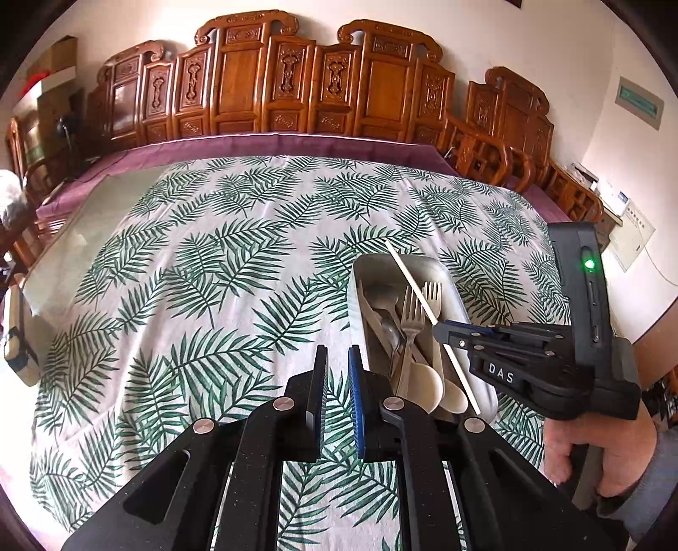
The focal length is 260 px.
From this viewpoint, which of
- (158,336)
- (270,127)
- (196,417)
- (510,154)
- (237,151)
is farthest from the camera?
(270,127)

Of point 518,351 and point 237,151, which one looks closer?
point 518,351

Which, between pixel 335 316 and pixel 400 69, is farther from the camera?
pixel 400 69

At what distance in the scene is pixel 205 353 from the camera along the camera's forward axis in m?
0.247

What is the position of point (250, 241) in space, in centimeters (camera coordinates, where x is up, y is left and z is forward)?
(6.9, 13.0, 36.6)

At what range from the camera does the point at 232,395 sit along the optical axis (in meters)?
0.225

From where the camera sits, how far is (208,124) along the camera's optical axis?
972 millimetres

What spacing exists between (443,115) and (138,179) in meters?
1.326

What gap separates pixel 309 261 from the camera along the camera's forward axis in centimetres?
35.4

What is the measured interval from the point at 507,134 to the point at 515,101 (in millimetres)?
228

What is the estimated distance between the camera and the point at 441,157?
1.055 m

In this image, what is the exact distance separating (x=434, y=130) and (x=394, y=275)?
1.174m

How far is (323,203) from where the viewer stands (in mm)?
453

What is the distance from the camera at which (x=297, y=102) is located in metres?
0.974

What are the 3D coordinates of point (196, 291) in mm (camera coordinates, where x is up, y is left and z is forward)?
(-4, 181, 297)

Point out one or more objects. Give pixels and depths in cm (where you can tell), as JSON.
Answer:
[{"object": "metal fork", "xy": [409, 310], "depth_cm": 30.6}, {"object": "grey metal tray", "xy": [357, 276]}, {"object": "long wooden chopstick", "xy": [413, 282]}, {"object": "small case", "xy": [15, 339]}, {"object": "pale plastic fork", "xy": [432, 293], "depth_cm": 31.2}]

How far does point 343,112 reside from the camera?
1.023 m

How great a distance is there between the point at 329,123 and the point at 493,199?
0.843 meters
